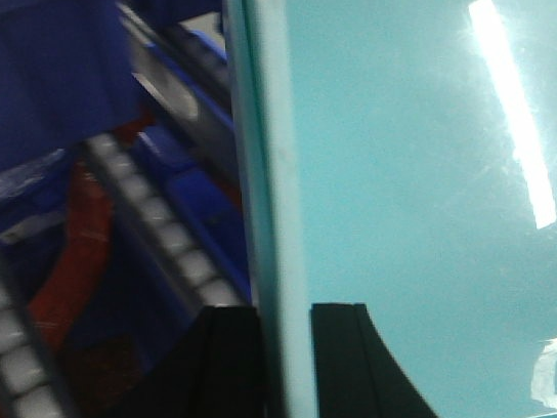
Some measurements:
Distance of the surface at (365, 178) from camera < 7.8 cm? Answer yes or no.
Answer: no
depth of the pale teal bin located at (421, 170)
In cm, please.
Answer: 18.8 cm
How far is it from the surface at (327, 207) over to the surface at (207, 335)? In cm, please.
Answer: 9.6 cm
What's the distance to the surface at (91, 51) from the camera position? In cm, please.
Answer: 45.0 cm
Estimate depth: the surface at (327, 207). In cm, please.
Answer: 18.6 cm
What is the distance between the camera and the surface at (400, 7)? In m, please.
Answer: 0.183 m
